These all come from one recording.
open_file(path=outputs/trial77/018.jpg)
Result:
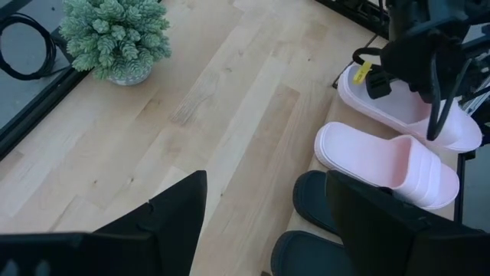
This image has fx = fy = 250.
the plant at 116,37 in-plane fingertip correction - 18 cm left / 7 cm up
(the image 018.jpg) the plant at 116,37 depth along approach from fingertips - 25 cm
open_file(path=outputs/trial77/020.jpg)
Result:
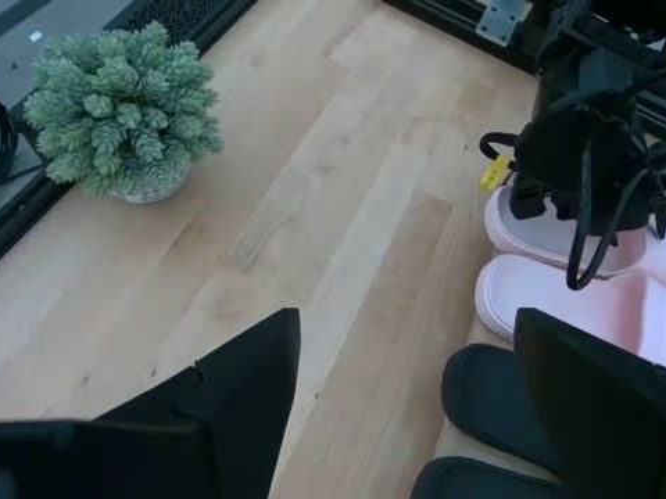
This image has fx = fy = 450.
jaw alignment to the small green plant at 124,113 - 20 cm left / 4 cm up
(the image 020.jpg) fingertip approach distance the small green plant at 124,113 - 25 cm
